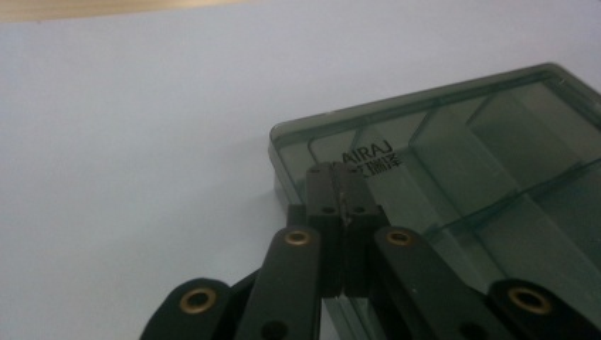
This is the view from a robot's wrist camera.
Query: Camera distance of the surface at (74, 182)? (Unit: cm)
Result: Approximately 15.8 cm.
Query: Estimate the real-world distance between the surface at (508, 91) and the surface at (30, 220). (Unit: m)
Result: Approximately 0.271 m.
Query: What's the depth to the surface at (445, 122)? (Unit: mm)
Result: Approximately 173 mm.
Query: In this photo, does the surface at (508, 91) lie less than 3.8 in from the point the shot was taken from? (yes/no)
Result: No.
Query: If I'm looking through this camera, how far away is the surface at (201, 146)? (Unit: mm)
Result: Approximately 181 mm.
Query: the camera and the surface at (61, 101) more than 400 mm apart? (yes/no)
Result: No.
